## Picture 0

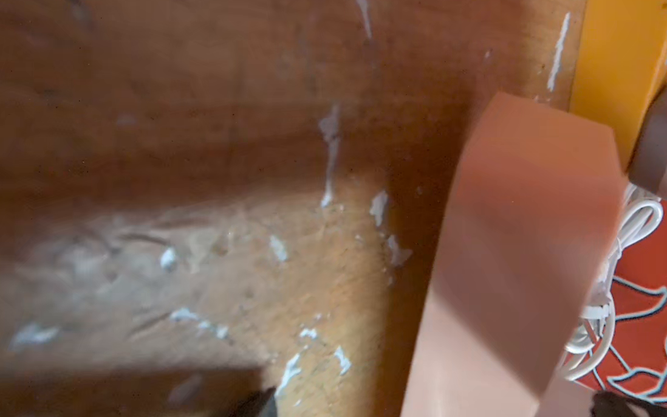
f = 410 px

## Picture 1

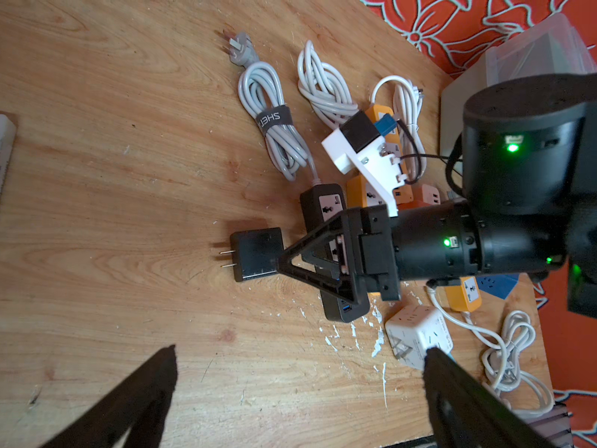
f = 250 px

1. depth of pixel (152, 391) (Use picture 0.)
3.3 inches.
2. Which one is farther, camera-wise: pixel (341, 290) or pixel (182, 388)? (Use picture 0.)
Pixel (341, 290).
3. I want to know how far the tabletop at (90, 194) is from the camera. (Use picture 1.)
8.5 inches.
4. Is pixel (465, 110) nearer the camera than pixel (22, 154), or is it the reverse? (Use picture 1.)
Pixel (465, 110).
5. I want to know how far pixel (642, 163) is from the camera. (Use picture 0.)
5.8 inches.
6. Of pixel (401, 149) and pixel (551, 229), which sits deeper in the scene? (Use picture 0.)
Pixel (401, 149).
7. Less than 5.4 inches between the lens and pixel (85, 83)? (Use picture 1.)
No.
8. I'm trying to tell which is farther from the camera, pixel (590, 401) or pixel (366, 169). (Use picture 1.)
Pixel (590, 401).
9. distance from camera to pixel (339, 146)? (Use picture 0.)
3.3 inches.
